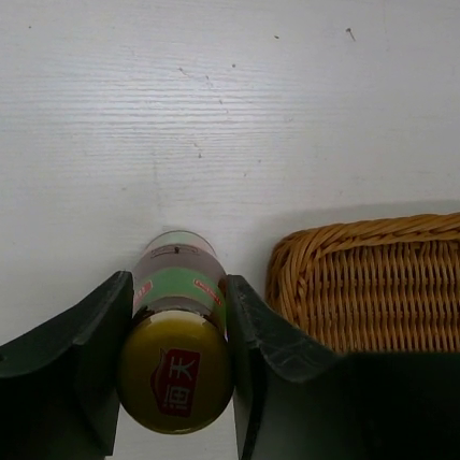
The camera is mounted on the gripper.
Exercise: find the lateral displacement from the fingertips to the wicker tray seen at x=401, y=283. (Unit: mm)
161 millimetres to the right.
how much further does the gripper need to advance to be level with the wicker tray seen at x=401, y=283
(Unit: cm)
Still 9.3 centimetres.
